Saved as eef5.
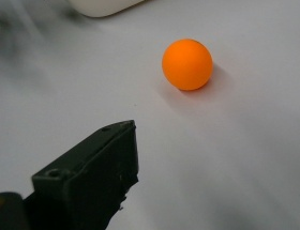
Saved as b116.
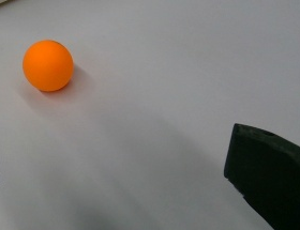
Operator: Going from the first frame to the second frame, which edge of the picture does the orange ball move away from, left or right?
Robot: right
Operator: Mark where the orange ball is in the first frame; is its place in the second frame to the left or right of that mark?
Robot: left
